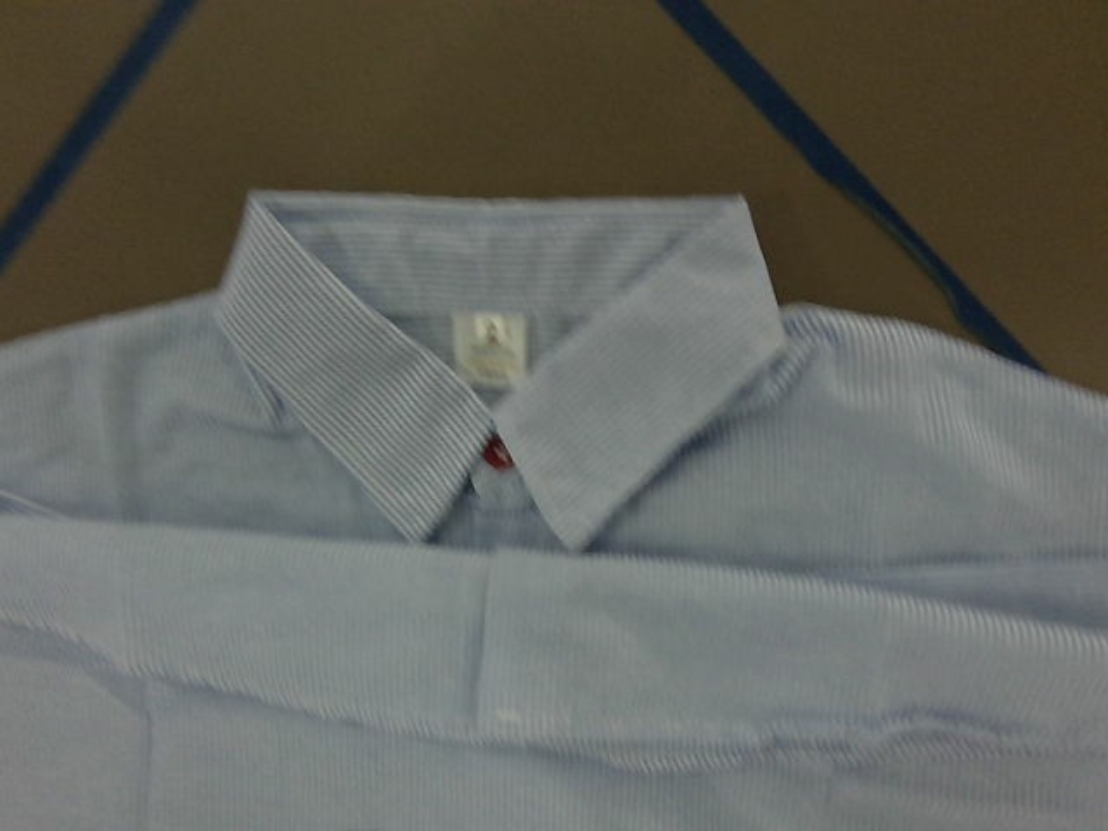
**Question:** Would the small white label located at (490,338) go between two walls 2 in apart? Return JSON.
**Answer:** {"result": true}

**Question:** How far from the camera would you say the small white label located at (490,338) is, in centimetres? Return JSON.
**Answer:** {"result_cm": 25.9}

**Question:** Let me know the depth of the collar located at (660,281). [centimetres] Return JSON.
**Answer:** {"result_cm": 24.5}

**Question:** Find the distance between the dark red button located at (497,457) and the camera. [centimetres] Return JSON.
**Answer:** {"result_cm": 26.4}

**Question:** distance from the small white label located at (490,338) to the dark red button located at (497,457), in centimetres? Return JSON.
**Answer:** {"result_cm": 3.9}

